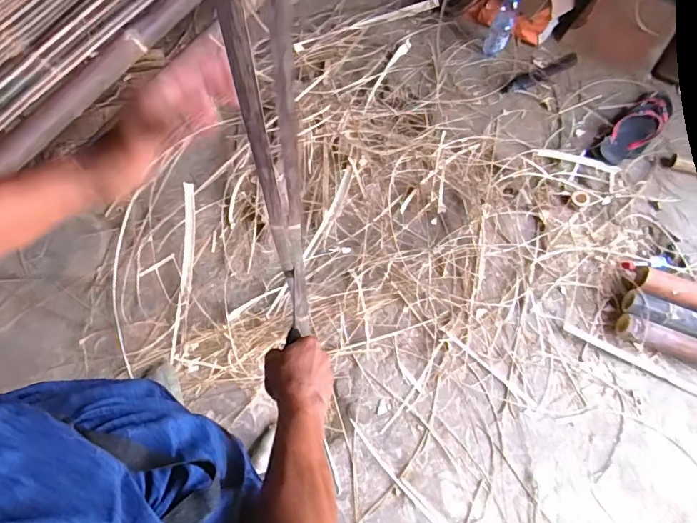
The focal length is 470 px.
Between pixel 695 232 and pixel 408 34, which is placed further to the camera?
pixel 408 34

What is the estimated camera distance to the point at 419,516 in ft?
3.832

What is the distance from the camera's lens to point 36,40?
3.904 feet

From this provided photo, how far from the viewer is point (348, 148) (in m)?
1.419

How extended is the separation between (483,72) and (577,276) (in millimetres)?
721

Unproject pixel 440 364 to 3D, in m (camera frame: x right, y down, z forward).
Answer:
(0.252, 0.280, 1.288)

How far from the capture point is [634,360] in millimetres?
1281

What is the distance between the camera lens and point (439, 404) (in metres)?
1.253

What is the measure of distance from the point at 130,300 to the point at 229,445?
0.965 m

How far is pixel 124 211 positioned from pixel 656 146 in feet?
5.339

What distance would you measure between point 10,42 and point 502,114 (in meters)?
1.382

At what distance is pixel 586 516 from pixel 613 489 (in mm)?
97

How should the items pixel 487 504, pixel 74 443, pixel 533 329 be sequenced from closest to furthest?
pixel 74 443 < pixel 487 504 < pixel 533 329

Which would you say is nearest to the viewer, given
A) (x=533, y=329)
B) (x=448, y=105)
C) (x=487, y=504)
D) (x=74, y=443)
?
(x=74, y=443)

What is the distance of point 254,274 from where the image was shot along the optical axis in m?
1.357

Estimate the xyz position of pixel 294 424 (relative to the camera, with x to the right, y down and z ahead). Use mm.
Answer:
(-53, 160, 464)

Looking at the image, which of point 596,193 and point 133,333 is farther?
point 596,193

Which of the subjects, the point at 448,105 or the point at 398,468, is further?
the point at 448,105

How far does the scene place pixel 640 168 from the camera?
1.441 meters

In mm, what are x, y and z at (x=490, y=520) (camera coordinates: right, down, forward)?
(351, 638, 1163)

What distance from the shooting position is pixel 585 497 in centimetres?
118.2

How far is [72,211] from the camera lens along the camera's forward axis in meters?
0.347

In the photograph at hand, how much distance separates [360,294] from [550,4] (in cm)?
109.2
